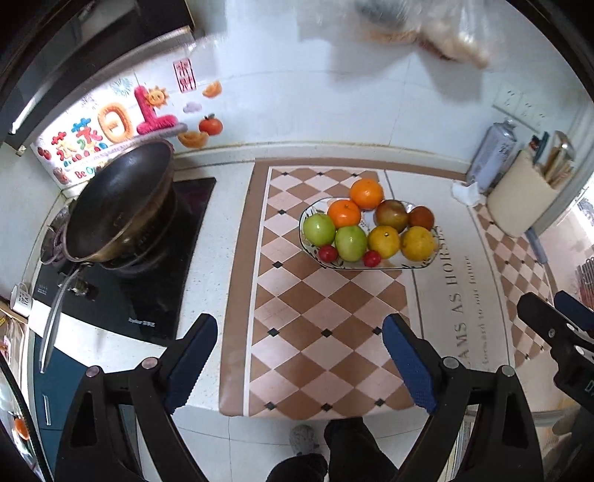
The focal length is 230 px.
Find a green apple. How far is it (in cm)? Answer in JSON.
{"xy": [351, 238], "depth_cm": 35.4}
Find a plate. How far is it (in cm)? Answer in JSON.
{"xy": [397, 261], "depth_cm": 38.3}
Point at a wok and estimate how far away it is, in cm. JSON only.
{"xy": [120, 201], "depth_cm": 41.0}
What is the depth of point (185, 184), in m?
0.52
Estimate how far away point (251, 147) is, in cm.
51.8
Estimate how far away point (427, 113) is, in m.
0.41
